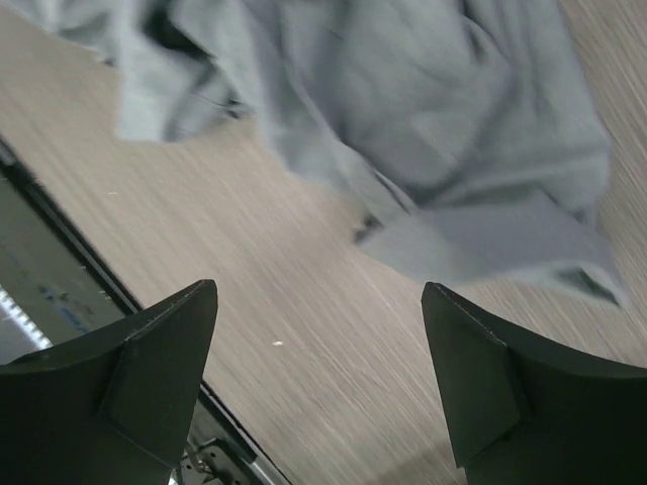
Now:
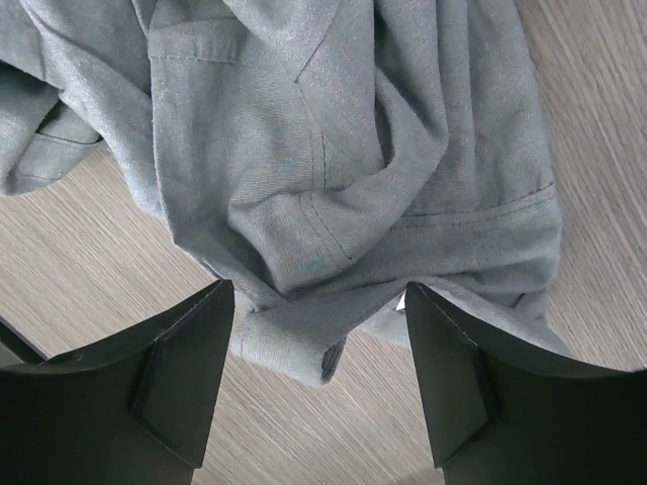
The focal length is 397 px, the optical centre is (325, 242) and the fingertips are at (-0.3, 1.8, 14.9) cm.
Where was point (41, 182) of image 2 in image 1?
[186, 135]
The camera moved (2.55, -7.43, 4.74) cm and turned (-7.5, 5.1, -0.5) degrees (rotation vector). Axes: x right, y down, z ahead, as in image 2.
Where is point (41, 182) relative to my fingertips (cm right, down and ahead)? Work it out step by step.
In image 1: (186, 135)
Lens distortion: small
With the camera's turn undone = (186, 135) rotated by (7.5, -5.1, 0.5) degrees = (138, 70)
Parallax in y = 70 − 182 = -112 px
Pixels from centre = 70 − 242 = -172 px
Depth = (focal length × move down − pixels from centre × move ahead) / parallax = (397 × (-7.43) − (-172) × 4.74) / (-112) = (-2949.71 − (-815.28)) / (-112) = -2134.43 / (-112) = 19.1 cm
Right of the camera = (x − centre x) × depth / focal length = (41 − 325) × 19.1 / 397 = -13.7 cm
Down from the camera = (y − centre y) × depth / focal length = (182 − 242) × 19.1 / 397 = -2.9 cm
Offset = (right, down, depth) − fingertips = (-13.7, -2.9, 19.1) − (-0.3, 1.8, 14.9) = (-13.4, -4.7, 4.2) cm
Between the fingers? no
